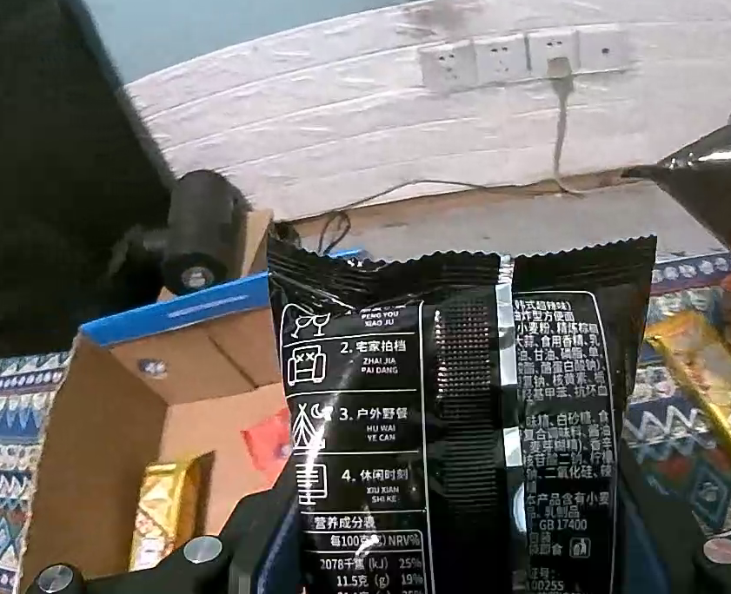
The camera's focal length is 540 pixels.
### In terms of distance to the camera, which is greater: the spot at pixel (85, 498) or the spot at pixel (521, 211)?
the spot at pixel (521, 211)

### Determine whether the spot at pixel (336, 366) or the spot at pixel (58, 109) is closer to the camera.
the spot at pixel (336, 366)

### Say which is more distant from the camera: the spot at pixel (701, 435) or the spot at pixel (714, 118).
the spot at pixel (714, 118)

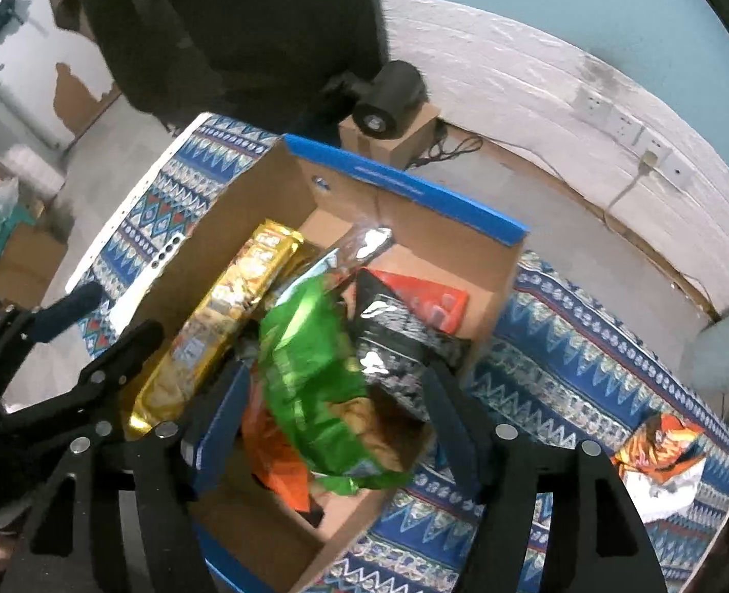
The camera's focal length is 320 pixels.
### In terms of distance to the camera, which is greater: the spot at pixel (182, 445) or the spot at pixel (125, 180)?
the spot at pixel (125, 180)

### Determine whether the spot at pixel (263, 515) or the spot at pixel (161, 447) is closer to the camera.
the spot at pixel (161, 447)

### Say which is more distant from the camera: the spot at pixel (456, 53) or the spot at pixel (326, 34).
the spot at pixel (456, 53)

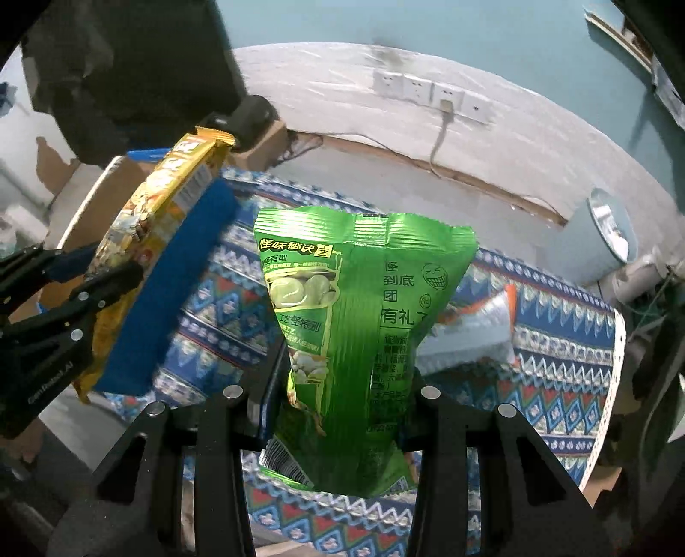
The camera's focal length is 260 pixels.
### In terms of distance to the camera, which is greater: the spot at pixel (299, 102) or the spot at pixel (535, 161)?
the spot at pixel (299, 102)

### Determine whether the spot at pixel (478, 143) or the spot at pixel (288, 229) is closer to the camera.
the spot at pixel (288, 229)

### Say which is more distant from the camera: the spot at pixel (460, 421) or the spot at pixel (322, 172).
the spot at pixel (322, 172)

